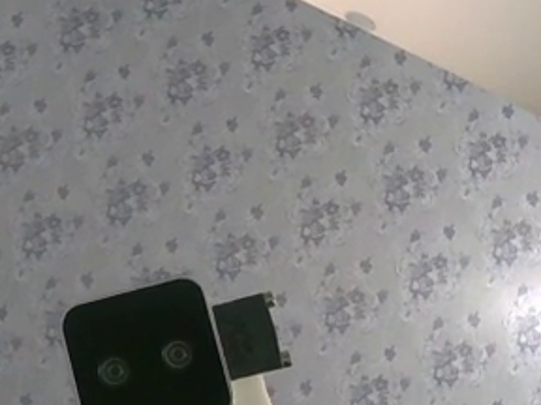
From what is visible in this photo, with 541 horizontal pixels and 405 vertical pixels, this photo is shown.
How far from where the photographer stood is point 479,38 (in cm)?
294.7

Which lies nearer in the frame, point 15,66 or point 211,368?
point 211,368

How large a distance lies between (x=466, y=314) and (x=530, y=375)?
8.6 cm

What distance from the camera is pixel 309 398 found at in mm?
693

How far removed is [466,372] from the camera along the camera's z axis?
2.330 ft

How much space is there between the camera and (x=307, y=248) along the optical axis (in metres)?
0.71

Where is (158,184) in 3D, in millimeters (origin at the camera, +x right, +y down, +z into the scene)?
(-108, -17, 705)

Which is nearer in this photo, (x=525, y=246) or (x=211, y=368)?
(x=211, y=368)

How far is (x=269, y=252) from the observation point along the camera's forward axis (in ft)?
2.32

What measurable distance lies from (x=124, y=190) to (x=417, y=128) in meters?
0.29

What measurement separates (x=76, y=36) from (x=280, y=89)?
0.669 feet

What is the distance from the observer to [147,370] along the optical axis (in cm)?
19.2

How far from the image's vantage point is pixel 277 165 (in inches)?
28.24

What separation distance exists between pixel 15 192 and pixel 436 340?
427 millimetres

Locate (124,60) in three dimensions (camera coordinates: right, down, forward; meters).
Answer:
(-0.141, -0.136, 0.717)

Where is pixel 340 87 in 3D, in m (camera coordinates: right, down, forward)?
(0.066, -0.110, 0.732)

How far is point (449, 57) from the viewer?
3.13 metres

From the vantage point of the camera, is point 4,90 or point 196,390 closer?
point 196,390

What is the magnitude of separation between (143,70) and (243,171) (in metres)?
0.14

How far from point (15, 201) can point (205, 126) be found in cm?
19.5

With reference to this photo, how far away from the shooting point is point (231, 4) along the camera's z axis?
28.84 inches
